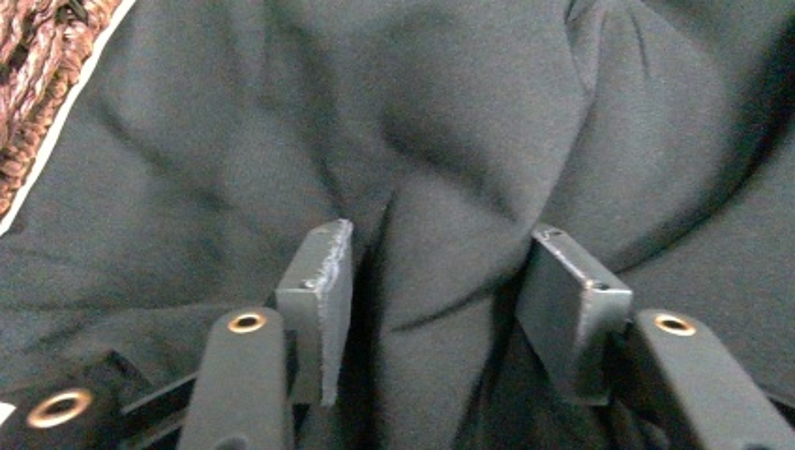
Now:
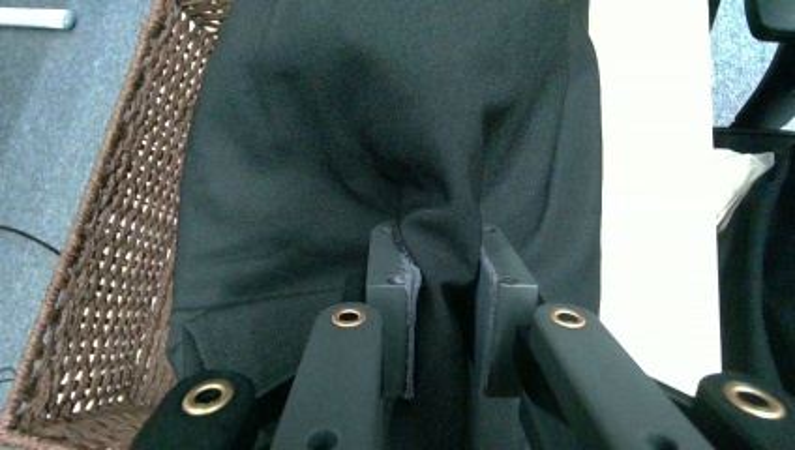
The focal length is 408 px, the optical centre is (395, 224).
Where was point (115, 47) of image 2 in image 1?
out of view
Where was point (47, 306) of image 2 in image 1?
out of view
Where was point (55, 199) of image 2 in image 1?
out of view
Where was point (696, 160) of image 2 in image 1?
out of view
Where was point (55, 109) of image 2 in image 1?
out of view
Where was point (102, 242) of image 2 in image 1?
out of view
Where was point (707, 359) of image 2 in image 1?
out of view
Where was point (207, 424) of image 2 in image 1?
on the gripper
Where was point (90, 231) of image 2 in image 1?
out of view
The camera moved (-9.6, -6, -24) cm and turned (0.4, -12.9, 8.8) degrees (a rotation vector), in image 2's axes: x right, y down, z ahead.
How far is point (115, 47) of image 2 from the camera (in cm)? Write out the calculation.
Same point in image 1: out of view, so can't triangulate
Depth ~ 140.8 cm
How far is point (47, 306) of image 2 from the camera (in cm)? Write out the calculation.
Same point in image 1: out of view, so can't triangulate
Depth ~ 29.2 cm
